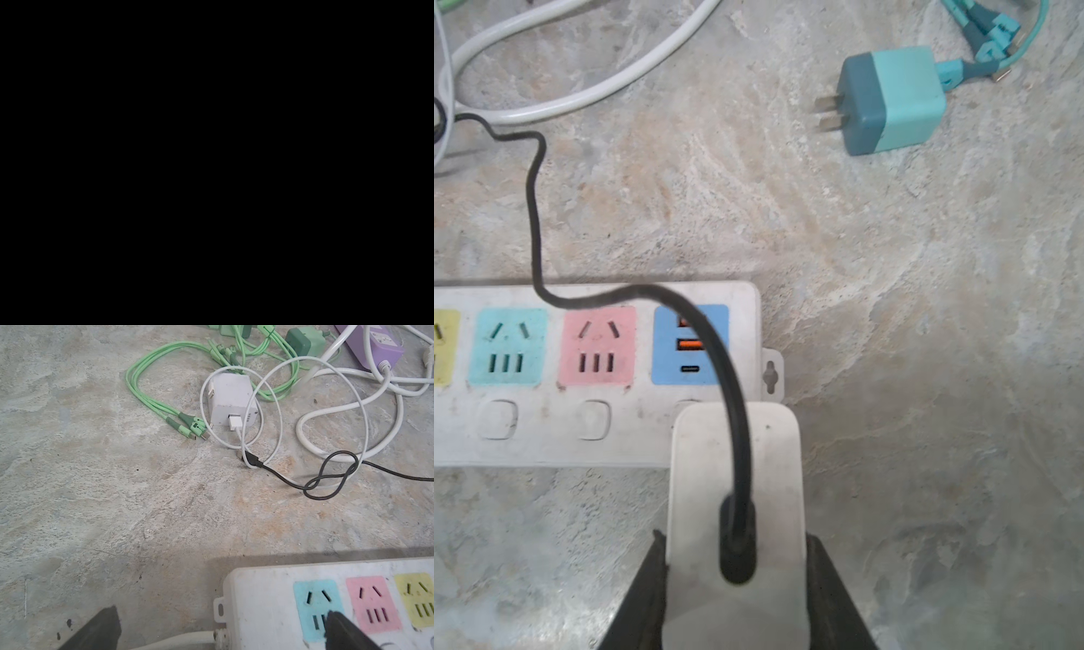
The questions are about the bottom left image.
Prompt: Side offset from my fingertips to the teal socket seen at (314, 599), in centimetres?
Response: 6.6 centimetres to the right to line up with the teal socket seen at (314, 599).

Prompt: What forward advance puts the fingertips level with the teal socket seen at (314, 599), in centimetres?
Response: 5.5 centimetres from the fingertips.

